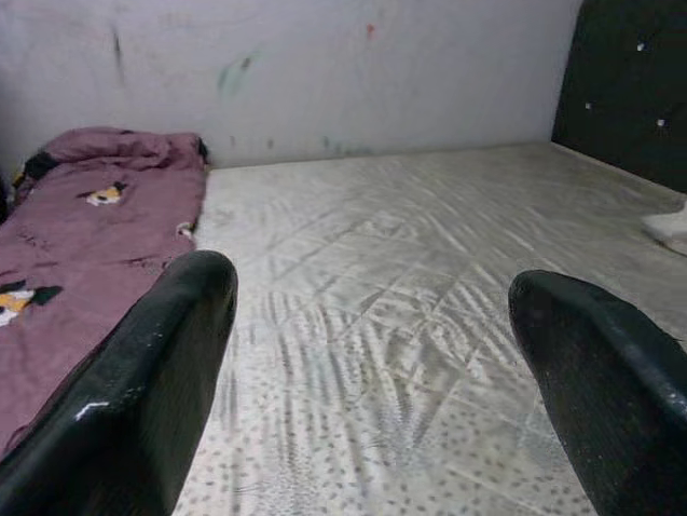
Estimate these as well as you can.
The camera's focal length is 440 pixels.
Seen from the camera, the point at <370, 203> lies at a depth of 1156 mm.
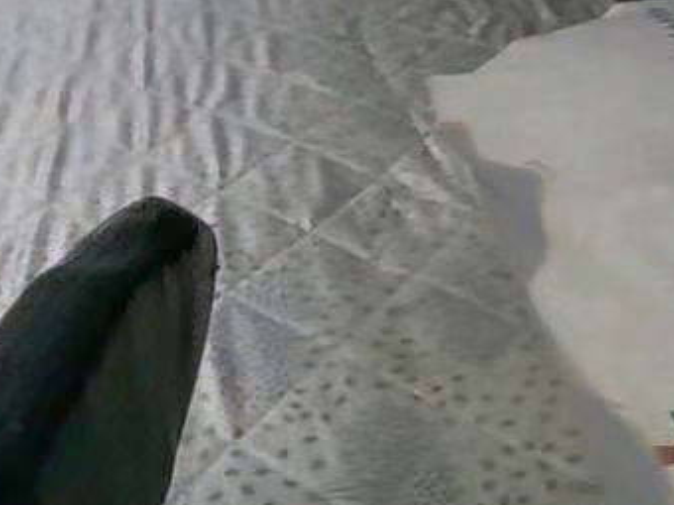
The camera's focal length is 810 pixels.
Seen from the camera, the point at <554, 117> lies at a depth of 570 mm.
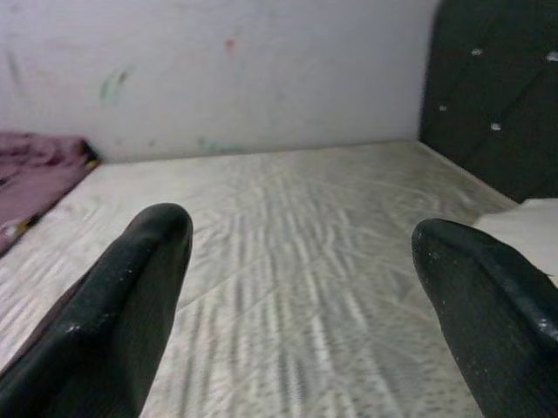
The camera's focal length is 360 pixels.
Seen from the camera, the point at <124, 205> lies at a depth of 1040 mm.
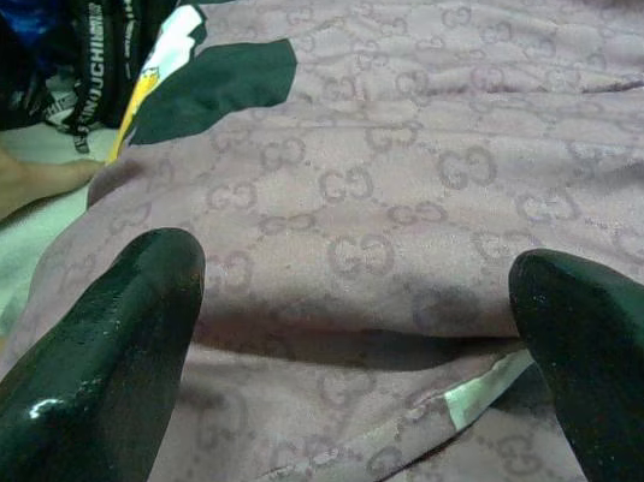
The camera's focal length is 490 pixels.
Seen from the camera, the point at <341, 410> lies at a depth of 121 mm.
